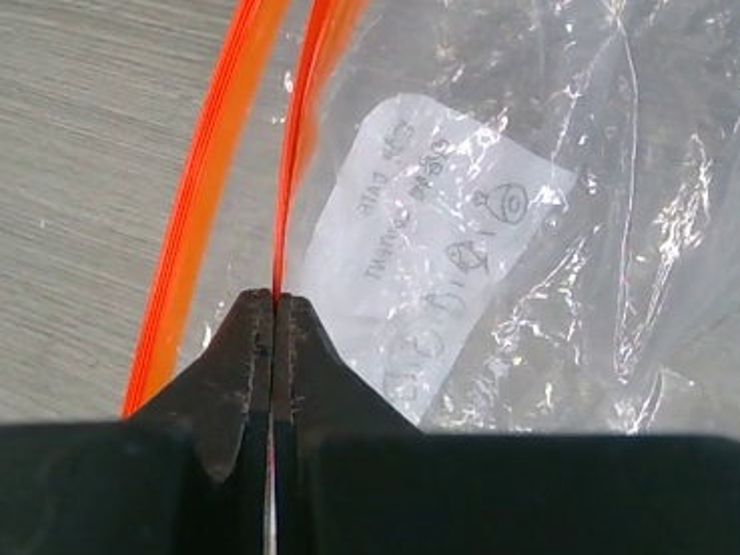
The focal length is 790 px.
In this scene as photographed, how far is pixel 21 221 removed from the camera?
355 millimetres

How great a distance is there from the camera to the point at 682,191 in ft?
0.93

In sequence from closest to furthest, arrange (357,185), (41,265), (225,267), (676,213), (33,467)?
(33,467), (676,213), (357,185), (225,267), (41,265)

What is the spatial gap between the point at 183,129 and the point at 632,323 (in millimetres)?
193

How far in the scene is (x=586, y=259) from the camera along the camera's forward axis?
299 millimetres

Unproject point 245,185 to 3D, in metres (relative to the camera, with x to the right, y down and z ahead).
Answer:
(-0.052, -0.039, 0.322)

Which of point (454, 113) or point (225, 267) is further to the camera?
point (225, 267)

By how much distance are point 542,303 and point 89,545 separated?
287mm

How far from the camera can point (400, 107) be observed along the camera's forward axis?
0.976 feet

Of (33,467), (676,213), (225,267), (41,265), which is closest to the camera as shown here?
(33,467)

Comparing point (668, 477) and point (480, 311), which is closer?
point (668, 477)

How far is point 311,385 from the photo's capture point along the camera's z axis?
9.8cm

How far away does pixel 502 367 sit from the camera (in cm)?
31.8

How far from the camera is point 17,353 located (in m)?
0.38

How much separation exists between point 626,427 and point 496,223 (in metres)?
0.09

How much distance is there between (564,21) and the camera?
0.28m

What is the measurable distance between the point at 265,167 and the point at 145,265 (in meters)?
0.07

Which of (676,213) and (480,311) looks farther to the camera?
(480,311)

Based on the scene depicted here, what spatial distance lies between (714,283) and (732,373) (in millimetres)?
34

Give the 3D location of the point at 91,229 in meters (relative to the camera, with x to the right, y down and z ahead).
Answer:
(-0.127, -0.022, 0.347)

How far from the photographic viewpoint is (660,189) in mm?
284

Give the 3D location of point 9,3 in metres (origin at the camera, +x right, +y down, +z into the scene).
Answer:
(-0.161, -0.123, 0.329)

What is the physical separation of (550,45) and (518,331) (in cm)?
10.9
